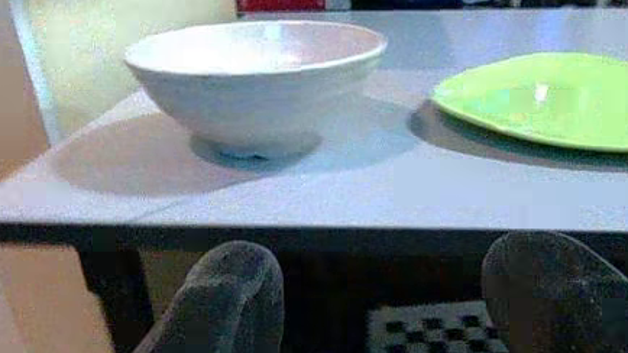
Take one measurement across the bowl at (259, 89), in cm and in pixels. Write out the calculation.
Actual span ~ 12.0 cm
Endpoints: (145, 89), (358, 89)
Span in pixels = 358 - 145 = 213 px
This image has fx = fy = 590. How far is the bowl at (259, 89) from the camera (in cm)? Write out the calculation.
Depth = focal length * actual span / span in pixels = 590 * 12.0 / 213 = 33.2 cm
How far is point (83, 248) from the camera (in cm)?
30.0
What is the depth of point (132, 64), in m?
0.315
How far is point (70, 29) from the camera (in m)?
0.497
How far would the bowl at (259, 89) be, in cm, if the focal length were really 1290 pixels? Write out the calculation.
Depth = focal length * actual span / span in pixels = 1290 * 12.0 / 213 = 72.7 cm
